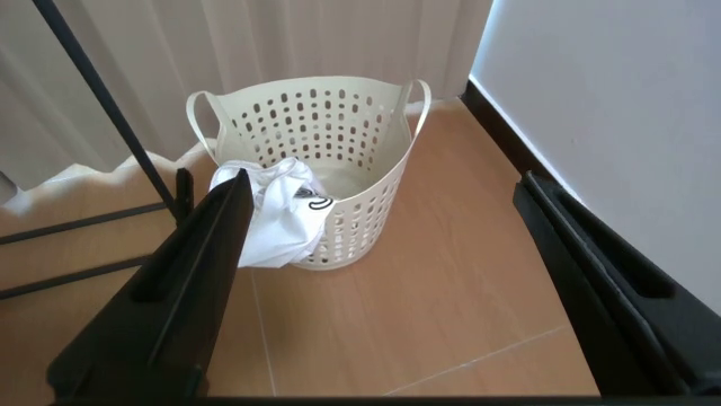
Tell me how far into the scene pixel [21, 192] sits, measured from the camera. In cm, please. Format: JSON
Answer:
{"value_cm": 100.8}
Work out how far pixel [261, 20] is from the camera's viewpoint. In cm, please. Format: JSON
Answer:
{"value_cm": 90.6}
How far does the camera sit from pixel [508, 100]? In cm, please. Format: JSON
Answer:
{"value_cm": 113.5}
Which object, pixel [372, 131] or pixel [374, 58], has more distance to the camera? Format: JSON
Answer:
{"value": "pixel [374, 58]"}
